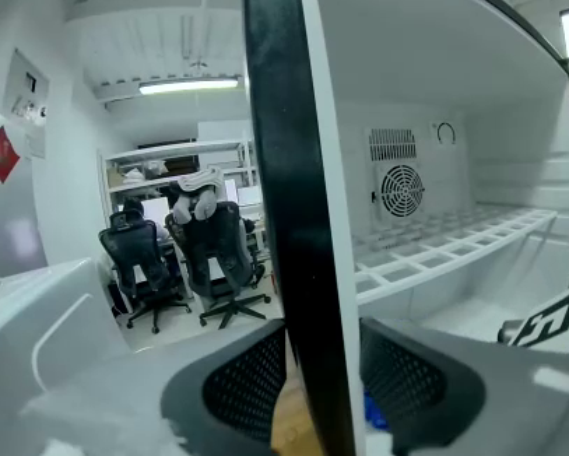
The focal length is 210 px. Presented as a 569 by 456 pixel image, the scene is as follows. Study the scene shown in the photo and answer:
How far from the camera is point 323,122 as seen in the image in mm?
67

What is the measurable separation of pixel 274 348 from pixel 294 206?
0.06 metres

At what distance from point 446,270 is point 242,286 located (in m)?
1.62

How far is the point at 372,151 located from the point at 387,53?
160 mm

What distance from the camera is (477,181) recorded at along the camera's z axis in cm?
28.5

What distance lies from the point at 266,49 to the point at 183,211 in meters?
1.38

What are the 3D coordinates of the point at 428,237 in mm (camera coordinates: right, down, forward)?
(154, 12, 197)

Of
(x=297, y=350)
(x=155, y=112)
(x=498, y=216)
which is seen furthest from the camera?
(x=155, y=112)

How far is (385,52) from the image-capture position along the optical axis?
0.423ft

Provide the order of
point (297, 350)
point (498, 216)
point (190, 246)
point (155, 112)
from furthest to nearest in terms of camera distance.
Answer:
point (155, 112) → point (190, 246) → point (498, 216) → point (297, 350)

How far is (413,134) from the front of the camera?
11.10 inches

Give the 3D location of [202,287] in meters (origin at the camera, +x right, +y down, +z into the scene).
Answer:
(-0.616, 0.440, 1.546)

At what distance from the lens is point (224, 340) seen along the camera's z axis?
7.9 centimetres

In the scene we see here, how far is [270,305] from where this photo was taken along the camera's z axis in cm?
208.6

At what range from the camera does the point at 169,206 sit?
8.386ft

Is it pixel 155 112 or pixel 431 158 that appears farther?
pixel 155 112

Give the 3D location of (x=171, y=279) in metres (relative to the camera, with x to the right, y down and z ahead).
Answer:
(-1.181, 0.532, 2.118)

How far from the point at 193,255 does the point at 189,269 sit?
15.3 cm

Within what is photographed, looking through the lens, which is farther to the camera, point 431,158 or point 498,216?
point 431,158

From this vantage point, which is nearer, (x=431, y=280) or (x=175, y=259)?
(x=431, y=280)

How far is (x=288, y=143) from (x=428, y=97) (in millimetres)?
315

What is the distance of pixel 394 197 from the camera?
28.6 cm

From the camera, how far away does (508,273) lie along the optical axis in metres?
0.25
